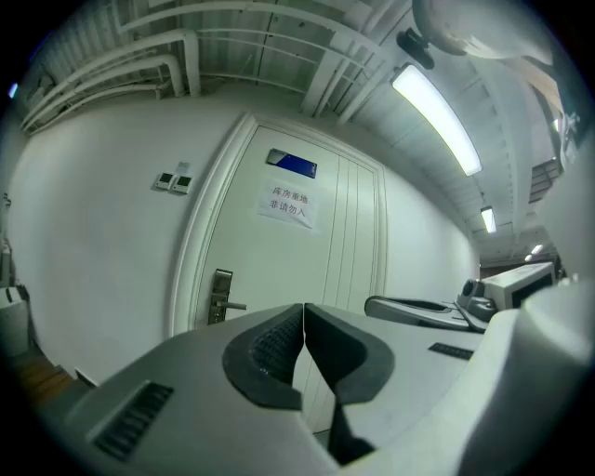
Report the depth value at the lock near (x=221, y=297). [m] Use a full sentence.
The camera sees the lock near (x=221, y=297) at a depth of 0.514 m.
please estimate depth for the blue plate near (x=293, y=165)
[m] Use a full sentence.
Seen from the camera, the blue plate near (x=293, y=165) lies at a depth of 0.740 m.
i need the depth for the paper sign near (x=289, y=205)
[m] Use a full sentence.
The z-distance from the camera to the paper sign near (x=289, y=205) is 0.689 m.
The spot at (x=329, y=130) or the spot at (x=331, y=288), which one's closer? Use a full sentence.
Between the spot at (x=331, y=288) and the spot at (x=329, y=130), the one that comes first in depth is the spot at (x=331, y=288).
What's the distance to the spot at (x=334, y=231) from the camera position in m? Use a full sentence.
In camera coordinates, the spot at (x=334, y=231) has a depth of 0.741 m.
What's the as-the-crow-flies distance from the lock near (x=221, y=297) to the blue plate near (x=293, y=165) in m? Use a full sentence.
distance from the lock near (x=221, y=297) to the blue plate near (x=293, y=165) is roughly 0.752 m
